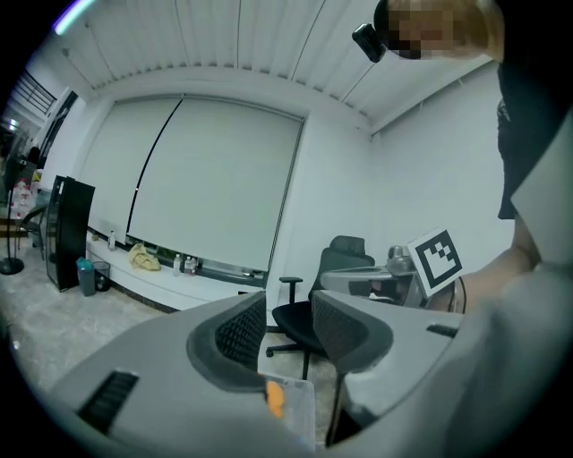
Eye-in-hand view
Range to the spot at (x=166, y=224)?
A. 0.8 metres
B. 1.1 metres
B.
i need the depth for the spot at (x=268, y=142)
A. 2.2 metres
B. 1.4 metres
B.
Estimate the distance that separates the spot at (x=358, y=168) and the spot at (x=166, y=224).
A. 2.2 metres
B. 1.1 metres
A.
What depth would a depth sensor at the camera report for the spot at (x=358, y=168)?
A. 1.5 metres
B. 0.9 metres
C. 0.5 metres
A.
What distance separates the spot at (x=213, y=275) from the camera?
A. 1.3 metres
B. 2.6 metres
A.
